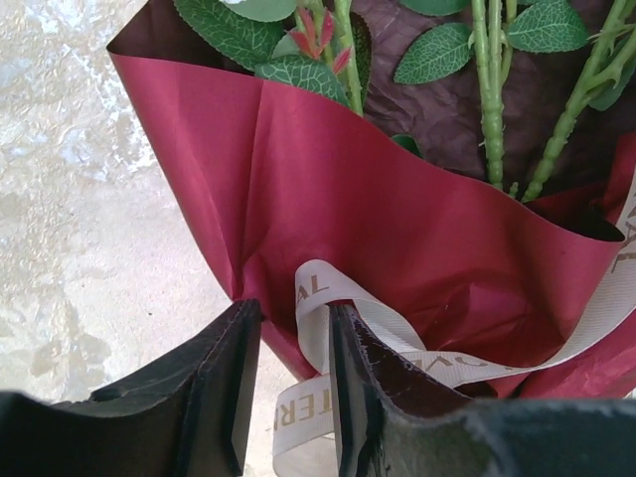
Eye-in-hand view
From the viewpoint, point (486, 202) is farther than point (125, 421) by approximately 6.4 cm.
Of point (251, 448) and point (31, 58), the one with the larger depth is point (251, 448).
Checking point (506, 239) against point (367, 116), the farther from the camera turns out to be point (367, 116).
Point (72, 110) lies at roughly 18.3 cm from the camera.
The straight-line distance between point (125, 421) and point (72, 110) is 17.4 cm.
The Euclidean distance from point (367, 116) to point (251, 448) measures 19.9 cm.
